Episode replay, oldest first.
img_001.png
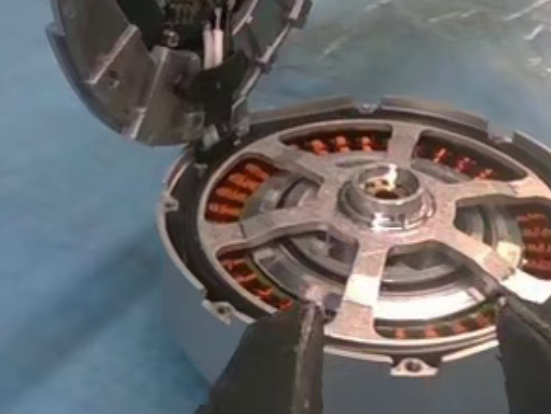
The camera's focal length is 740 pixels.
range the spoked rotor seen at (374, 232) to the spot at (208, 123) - 4.8 centimeters
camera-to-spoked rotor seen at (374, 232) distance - 15.2 centimeters
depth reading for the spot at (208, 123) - 17.3 centimeters
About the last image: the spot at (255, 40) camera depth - 18.2 centimeters
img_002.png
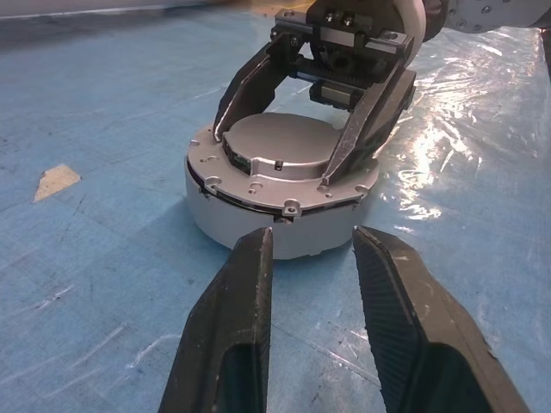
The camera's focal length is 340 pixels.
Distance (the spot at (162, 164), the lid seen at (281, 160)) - 10.7 centimeters
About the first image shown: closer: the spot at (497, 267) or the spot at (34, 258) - the spot at (497, 267)
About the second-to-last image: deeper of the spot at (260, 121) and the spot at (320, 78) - the spot at (320, 78)
